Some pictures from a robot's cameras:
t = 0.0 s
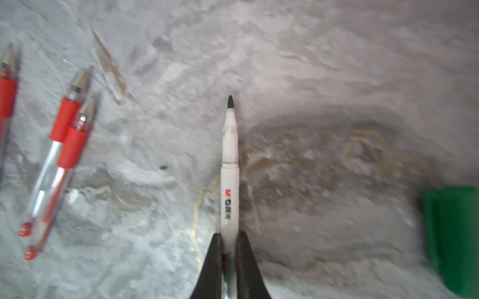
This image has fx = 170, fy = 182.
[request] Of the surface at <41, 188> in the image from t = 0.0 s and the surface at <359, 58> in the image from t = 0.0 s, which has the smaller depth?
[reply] the surface at <359, 58> in the image from t = 0.0 s
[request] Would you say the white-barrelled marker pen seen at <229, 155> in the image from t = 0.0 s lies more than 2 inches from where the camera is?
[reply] yes
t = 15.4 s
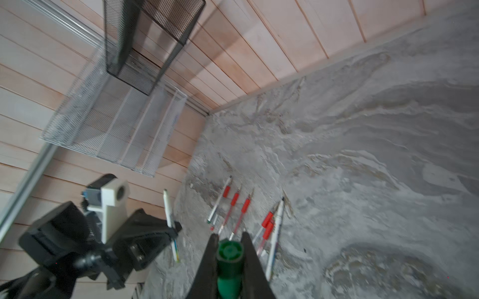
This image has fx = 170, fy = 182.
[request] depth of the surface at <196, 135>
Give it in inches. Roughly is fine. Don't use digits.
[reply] thirty-two inches
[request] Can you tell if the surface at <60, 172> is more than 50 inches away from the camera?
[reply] no
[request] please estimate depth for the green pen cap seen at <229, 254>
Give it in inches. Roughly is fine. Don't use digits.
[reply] three inches
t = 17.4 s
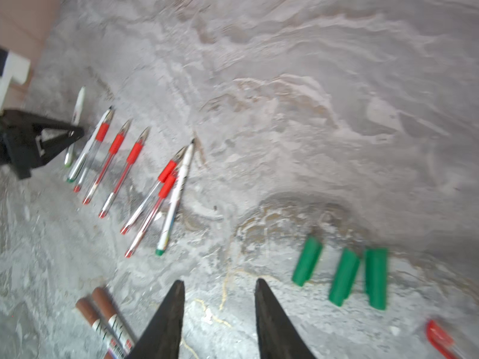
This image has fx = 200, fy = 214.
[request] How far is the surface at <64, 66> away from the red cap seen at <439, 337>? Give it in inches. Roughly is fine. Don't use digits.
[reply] twenty-six inches
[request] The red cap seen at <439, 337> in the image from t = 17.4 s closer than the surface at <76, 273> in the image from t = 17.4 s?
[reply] yes
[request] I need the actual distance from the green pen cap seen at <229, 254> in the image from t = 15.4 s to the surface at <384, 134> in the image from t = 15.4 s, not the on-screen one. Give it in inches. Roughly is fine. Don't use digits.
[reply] eleven inches
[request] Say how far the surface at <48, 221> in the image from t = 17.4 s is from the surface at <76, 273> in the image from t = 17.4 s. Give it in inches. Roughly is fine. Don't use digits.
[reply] five inches
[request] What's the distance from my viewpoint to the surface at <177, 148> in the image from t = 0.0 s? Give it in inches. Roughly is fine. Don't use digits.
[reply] four inches
